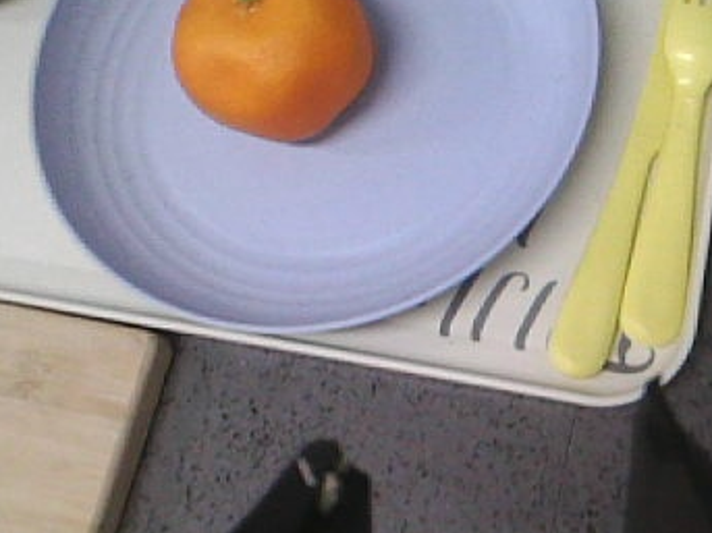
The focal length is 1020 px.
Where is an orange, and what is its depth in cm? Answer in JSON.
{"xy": [275, 36], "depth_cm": 36.1}
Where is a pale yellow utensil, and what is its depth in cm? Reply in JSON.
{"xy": [698, 30], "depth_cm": 39.4}
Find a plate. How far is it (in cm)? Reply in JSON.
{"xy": [339, 231], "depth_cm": 40.2}
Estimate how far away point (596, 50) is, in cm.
37.7
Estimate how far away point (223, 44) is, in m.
0.365
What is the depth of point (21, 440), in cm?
37.5
